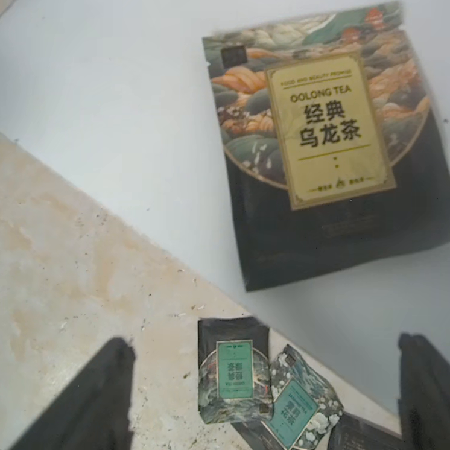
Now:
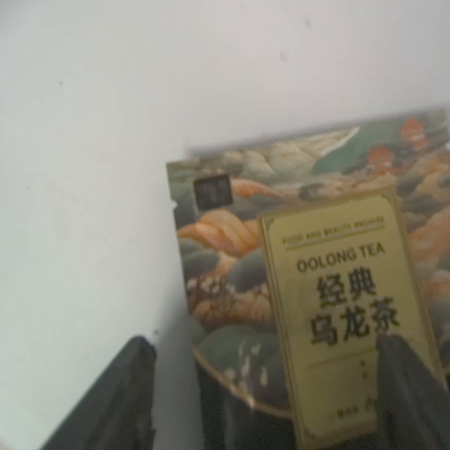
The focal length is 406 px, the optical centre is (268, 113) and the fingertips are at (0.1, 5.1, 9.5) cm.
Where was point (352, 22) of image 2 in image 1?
out of view
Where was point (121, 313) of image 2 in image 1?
[174, 130]
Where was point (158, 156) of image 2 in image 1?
[196, 36]
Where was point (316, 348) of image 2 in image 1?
[303, 148]
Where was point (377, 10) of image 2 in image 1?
out of view
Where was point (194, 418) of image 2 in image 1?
[224, 189]
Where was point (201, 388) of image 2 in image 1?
[229, 171]
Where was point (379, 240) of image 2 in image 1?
[347, 84]
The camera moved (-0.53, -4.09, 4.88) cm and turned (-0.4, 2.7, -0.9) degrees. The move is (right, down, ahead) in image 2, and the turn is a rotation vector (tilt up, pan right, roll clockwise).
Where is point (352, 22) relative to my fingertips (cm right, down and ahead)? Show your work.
Match in image 1: out of view, so can't triangulate
Estimated depth ≈ 13.1 cm
Right of the camera ≈ 2.7 cm
Down from the camera ≈ -2.7 cm
Offset = (right, down, depth) - fingertips = (2.7, -2.7, 13.1) - (0.1, 5.1, 9.5) = (2.6, -7.8, 3.6) cm
If I closed now, would that point be between the fingertips? no
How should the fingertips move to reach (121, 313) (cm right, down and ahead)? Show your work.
Match in image 1: (174, 130)
Lens distortion: small
Corrected for the turn = (174, 130) rotated by (0.4, -2.7, 0.9) degrees = (153, 126)
Disparity in y = 126 - 313 = -187 px
Pixels from centre = 126 - 113 = 13 px
Depth = (focal length * move down - pixels from centre * move ahead) / disparity = (406 * (-4.09) - 13 * 4.88) / (-187) = (-1660.54 - 63.44) / (-187) = -1723.98 / (-187) = 9.2 cm
Right of the camera ≈ -3.3 cm
Down from the camera ≈ 4.2 cm
Offset = (right, down, depth) - fingertips = (-3.3, 4.2, 9.2) - (0.1, 5.1, 9.5) = (-3.4, -0.9, -0.3) cm
If I closed now, would that point be between the fingertips? maybe
